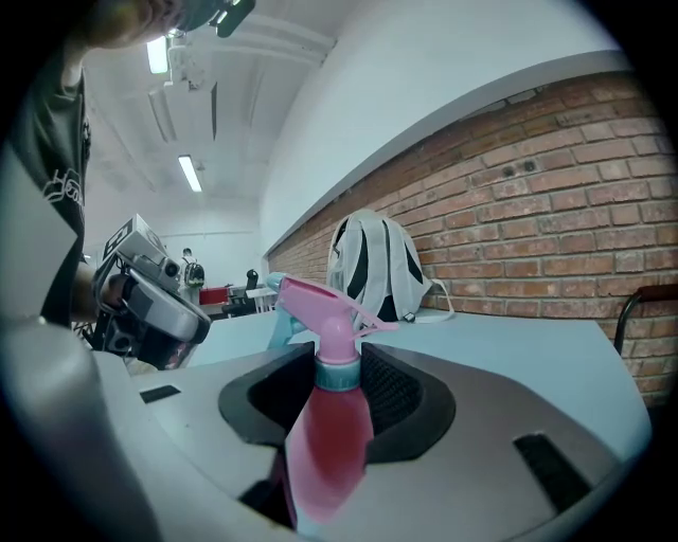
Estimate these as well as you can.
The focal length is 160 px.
What's the depth to the spot at pixel (318, 260)? A rough figure will do.
1.4 m
Tell me if the spot at pixel (297, 247) is beyond 1 m from the camera.
Yep
does the camera sit more than 1 m from the spot at pixel (281, 223)
Yep
Depth estimate for the spot at pixel (407, 209), please. A rough figure will do.
0.6 m
